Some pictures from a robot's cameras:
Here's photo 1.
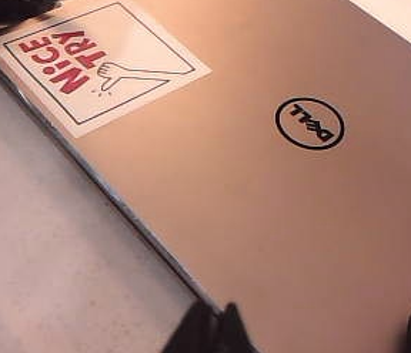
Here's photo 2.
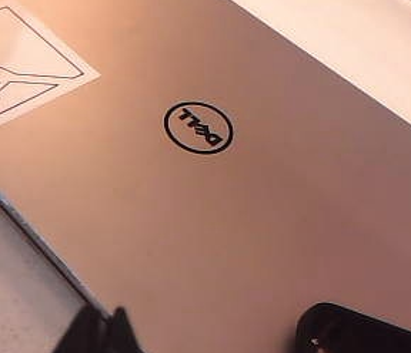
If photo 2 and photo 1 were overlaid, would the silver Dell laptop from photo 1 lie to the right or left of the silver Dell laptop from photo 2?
Right.
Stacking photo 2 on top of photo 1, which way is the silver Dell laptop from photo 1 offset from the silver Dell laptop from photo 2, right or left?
Right.
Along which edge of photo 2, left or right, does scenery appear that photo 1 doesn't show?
Right.
